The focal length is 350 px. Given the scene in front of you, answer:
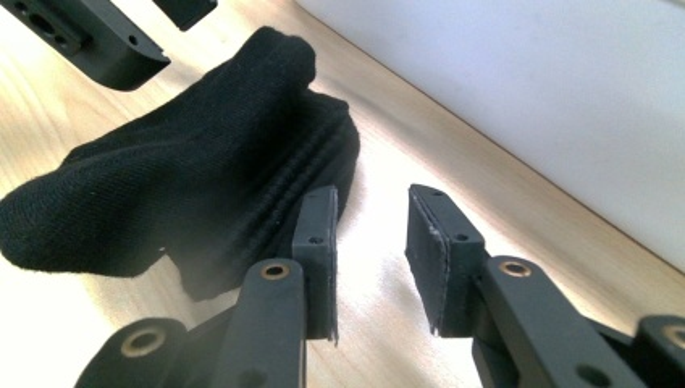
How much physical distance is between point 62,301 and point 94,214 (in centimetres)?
8.7

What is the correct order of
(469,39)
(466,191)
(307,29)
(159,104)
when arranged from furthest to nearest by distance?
(307,29), (159,104), (466,191), (469,39)

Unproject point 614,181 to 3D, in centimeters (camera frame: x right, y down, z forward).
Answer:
(8.7, -0.4, 11.1)

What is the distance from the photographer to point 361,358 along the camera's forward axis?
11.3 cm

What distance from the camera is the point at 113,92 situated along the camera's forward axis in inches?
6.77

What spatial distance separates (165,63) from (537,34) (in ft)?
0.369

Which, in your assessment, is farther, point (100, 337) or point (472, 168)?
point (472, 168)

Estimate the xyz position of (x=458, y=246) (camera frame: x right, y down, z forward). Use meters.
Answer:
(0.023, 0.010, 0.069)

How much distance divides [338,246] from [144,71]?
8.7 cm

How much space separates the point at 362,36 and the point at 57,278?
160 mm

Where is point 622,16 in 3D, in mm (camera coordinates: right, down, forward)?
(64, -40, 79)

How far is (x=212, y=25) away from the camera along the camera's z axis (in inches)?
7.59

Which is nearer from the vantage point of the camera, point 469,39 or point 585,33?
point 585,33

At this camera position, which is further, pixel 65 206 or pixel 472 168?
pixel 472 168

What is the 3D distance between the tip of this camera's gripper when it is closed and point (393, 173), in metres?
0.037

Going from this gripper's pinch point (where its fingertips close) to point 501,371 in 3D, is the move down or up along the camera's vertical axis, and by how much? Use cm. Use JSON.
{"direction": "down", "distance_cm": 2.4}

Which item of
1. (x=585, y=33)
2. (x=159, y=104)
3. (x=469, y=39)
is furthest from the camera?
(x=159, y=104)

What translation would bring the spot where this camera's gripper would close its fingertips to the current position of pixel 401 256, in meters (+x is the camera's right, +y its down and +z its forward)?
(0.013, 0.016, 0.016)

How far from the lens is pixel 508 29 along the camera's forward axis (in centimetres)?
10.3

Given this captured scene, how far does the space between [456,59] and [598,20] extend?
49 mm

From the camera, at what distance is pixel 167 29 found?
193 mm

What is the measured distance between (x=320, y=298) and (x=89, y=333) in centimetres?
10.0

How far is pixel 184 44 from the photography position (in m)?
0.187

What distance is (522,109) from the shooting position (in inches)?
4.71

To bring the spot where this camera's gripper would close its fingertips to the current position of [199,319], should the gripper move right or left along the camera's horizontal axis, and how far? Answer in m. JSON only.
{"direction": "left", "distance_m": 0.055}

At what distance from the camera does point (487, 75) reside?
0.399 ft

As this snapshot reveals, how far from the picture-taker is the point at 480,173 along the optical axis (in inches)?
5.59
